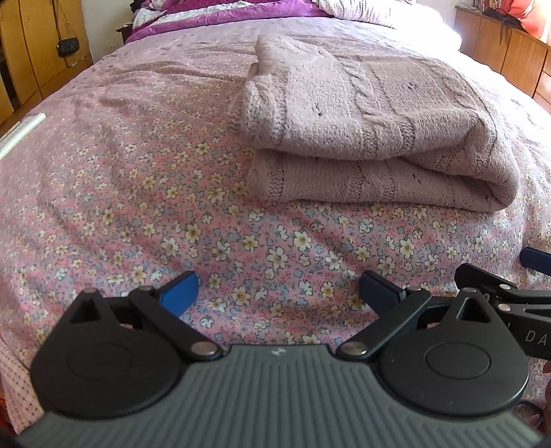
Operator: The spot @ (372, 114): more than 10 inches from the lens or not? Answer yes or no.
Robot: No
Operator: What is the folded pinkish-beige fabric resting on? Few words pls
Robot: The flower-patterned bed cover
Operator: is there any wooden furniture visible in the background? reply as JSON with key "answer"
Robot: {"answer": "yes"}
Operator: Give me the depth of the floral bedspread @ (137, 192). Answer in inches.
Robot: 6.3 inches
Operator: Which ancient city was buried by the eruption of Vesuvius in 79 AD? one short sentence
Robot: Pompeii was buried by the eruption.
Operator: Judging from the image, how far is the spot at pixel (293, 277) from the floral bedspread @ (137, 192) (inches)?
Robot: 4.8 inches
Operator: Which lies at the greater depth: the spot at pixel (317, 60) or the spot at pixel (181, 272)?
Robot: The spot at pixel (317, 60)
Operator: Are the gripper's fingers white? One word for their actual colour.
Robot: Black
